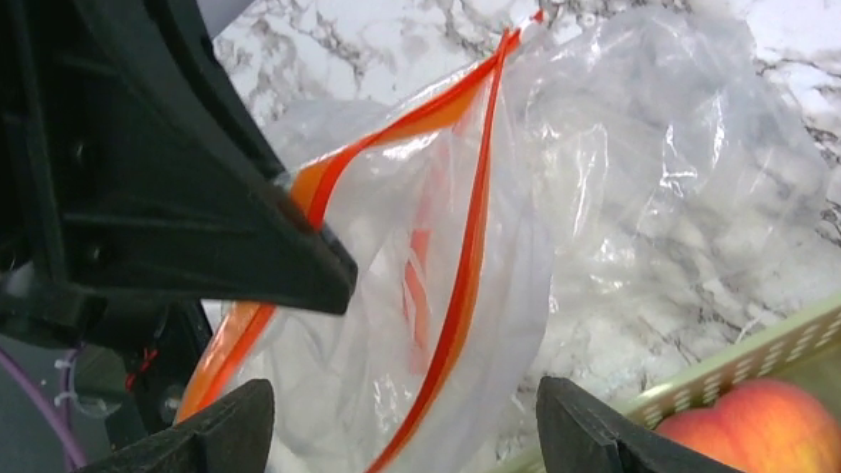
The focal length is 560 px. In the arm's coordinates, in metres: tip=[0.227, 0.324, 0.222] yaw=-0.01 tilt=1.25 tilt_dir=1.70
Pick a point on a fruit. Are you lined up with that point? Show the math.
Fruit: pixel (764, 429)
Going straight down, the gripper lands at: (549, 458)
Offset right in the image ≈ 0.102 m
Offset up in the image ≈ -0.001 m
Image right, in the arm's axes = (cos(yaw), sin(yaw)) = (cos(-0.01), sin(-0.01)) = (1.000, -0.010)
Image up, in the arm's axes = (-sin(yaw), cos(yaw)) = (0.010, 1.000)
Move = offset right × image right + offset up × image up = 0.102 × (1.000, -0.010) + (-0.001) × (0.010, 1.000) = (0.102, -0.002) m
New position = tip + move = (0.227, 0.324) + (0.102, -0.002) = (0.329, 0.322) m
Distance to move = √(0.102² + (-0.002)²) = 0.102 m
Lined up (within 0.02 m)? 0.102 ≥ 0.02, so no
